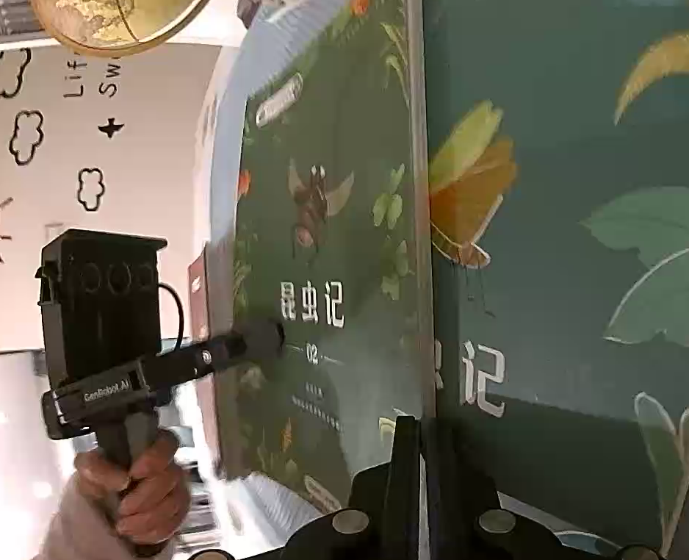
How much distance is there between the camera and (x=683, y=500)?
5.9cm

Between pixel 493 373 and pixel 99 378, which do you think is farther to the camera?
pixel 99 378

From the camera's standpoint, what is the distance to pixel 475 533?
7.3 centimetres

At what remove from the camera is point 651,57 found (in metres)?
0.06

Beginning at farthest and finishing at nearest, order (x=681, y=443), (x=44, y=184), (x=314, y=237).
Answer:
(x=44, y=184)
(x=314, y=237)
(x=681, y=443)

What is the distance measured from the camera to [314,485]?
0.21 m

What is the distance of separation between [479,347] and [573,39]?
78 mm

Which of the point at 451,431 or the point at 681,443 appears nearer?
the point at 681,443

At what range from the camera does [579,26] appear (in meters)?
0.08

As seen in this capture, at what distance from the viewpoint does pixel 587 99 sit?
0.258 ft

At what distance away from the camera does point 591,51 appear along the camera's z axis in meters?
0.08

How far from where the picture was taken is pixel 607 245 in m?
0.08

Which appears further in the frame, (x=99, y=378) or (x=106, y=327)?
(x=106, y=327)

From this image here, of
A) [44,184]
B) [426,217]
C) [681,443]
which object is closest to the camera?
[681,443]

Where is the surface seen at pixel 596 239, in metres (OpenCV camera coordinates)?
(0.049, -0.009, 0.079)

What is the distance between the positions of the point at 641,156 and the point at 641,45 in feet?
0.08

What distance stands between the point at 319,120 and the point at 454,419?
13.4 cm

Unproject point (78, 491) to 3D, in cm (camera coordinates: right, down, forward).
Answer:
(-19.1, 13.9, 25.3)

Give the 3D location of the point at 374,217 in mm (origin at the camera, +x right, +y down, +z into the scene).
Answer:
(10, -21, 148)

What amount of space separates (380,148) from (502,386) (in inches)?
3.32

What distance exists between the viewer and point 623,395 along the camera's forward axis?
0.241 feet

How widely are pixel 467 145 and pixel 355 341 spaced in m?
0.08

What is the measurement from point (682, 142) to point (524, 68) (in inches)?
1.75
